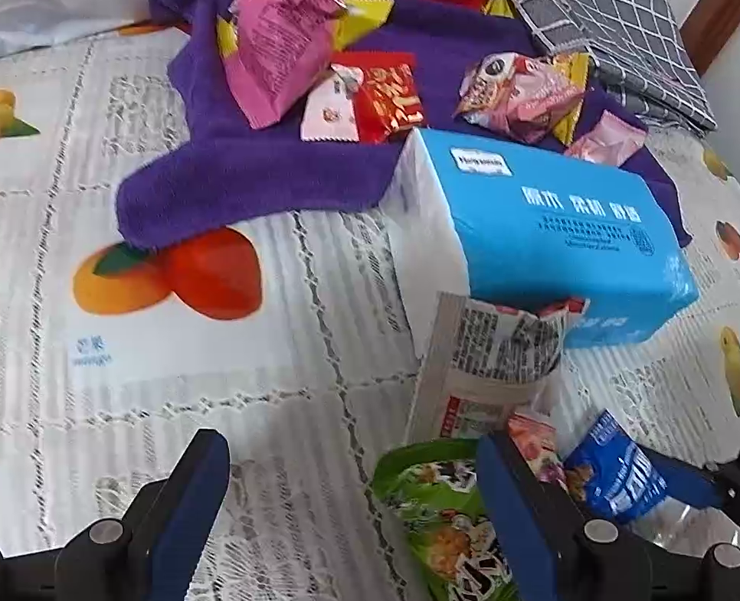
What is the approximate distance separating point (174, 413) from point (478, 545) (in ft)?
0.387

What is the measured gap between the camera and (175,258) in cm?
19.4

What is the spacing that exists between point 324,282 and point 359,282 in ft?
0.054

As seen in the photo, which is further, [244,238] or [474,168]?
[244,238]

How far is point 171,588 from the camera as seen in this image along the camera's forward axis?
68mm

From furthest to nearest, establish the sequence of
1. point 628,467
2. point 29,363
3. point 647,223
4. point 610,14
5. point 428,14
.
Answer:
1. point 610,14
2. point 428,14
3. point 647,223
4. point 628,467
5. point 29,363

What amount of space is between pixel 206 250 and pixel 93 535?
15.2 cm

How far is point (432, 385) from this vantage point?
0.173 meters

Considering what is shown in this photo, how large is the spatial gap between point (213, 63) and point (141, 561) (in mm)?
254

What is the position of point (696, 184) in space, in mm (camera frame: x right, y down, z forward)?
(351, -128, 406)

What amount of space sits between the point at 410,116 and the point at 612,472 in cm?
20.2

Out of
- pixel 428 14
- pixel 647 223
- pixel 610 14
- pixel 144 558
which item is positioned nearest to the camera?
pixel 144 558

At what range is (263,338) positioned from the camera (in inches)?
7.38

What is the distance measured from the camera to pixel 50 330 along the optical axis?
159mm

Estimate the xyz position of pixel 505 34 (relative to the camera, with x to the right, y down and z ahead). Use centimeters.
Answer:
(12.7, -24.7, 37.3)

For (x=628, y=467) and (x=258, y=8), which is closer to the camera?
(x=628, y=467)

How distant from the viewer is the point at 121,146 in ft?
0.716

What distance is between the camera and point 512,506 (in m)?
0.088

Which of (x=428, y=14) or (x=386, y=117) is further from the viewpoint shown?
(x=428, y=14)

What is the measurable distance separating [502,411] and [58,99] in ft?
0.982

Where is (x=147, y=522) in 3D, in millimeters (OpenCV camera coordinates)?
(-41, 41, 73)

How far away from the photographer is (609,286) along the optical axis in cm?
18.3

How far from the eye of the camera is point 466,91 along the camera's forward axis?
0.292 metres
